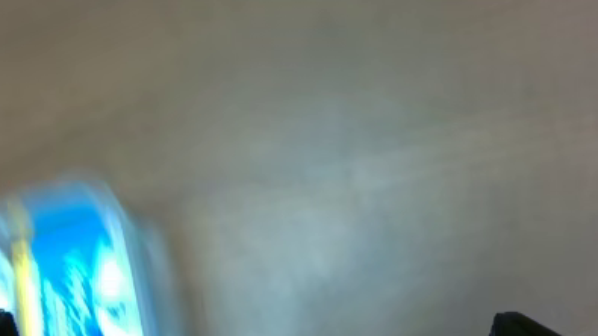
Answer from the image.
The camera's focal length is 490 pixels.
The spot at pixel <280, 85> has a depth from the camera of 35.9 cm.
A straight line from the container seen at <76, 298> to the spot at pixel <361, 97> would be 23.3 cm long.
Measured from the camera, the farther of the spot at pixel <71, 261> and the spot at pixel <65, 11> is the spot at pixel <65, 11>.
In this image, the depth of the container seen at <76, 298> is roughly 29.9 cm.
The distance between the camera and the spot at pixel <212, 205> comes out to 34.3 cm.
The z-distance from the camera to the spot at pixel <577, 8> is 35.0 cm.
